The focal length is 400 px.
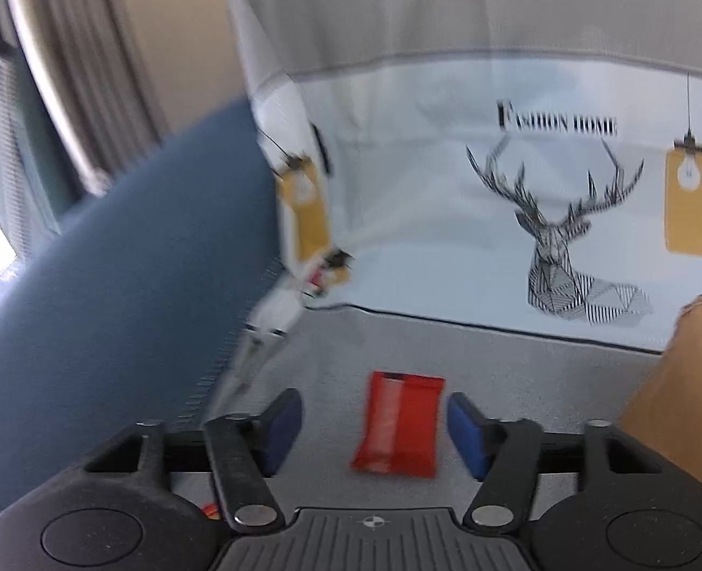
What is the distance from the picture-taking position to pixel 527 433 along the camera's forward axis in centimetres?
8.2

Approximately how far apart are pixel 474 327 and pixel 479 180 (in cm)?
16.0

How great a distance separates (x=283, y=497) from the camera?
9.96 inches

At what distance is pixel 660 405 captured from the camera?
6.81 inches

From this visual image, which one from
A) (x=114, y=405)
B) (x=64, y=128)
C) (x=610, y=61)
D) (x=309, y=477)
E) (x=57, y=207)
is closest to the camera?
(x=114, y=405)

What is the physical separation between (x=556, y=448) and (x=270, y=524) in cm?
6.4

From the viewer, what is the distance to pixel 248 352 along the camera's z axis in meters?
0.345

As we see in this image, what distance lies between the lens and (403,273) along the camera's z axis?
0.401 meters

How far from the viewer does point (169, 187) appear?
1.041ft

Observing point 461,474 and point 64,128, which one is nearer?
point 461,474

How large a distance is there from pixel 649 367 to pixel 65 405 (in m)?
0.415

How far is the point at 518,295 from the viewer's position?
13.67 inches

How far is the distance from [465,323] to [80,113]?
73.9 cm

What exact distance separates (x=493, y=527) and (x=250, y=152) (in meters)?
0.384

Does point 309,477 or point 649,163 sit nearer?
point 309,477

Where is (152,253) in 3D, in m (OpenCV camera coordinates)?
(-0.147, -0.025, 0.272)

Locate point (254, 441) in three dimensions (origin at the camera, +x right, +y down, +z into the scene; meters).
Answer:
(-0.023, 0.036, 0.088)

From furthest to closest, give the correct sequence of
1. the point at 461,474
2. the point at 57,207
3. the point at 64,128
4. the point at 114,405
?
1. the point at 57,207
2. the point at 64,128
3. the point at 461,474
4. the point at 114,405

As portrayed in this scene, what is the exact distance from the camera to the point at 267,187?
36.5 cm

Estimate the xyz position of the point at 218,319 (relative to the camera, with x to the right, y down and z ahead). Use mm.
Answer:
(-107, 26, 311)

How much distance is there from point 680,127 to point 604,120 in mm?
91

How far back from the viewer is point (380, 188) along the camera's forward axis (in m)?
0.443

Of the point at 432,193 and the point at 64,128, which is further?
the point at 64,128
